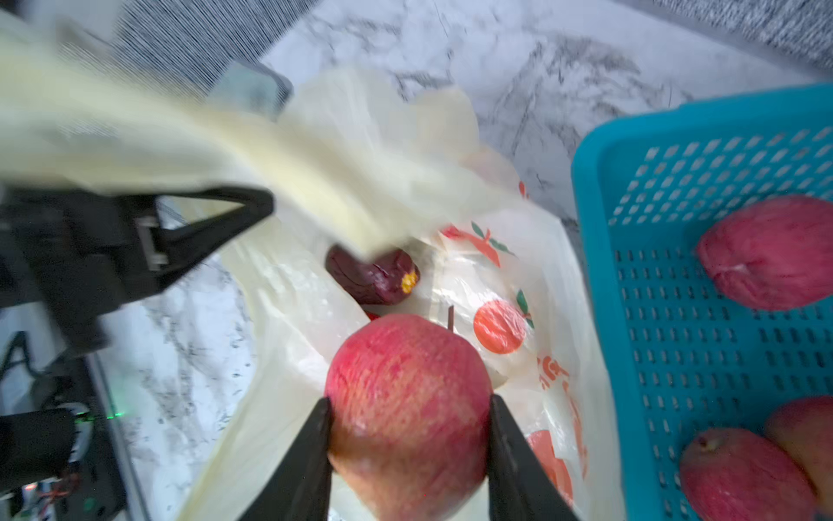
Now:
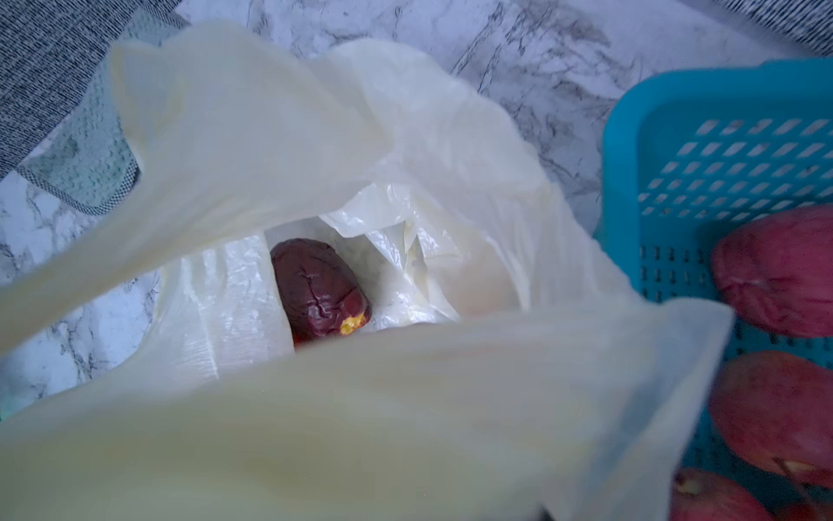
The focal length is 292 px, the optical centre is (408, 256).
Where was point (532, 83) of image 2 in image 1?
[573, 106]
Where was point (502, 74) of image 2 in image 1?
[545, 100]
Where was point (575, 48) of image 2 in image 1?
[608, 76]
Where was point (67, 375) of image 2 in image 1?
[170, 361]
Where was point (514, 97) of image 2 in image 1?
[557, 118]
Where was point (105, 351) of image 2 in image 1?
[203, 339]
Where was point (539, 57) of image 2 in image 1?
[577, 85]
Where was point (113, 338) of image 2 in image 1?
[210, 329]
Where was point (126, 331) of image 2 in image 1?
[221, 322]
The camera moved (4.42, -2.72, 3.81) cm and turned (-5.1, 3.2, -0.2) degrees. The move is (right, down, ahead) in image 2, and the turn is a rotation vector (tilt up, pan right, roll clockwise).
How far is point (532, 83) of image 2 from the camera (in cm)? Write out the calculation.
Same point in image 1: (573, 106)
Lens distortion: small, but non-square pixels can throw off triangulation
Depth ≈ 26.6 cm
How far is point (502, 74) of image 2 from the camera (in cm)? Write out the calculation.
Same point in image 1: (545, 100)
Lens distortion: small, but non-square pixels can throw off triangulation
Depth ≈ 27.3 cm
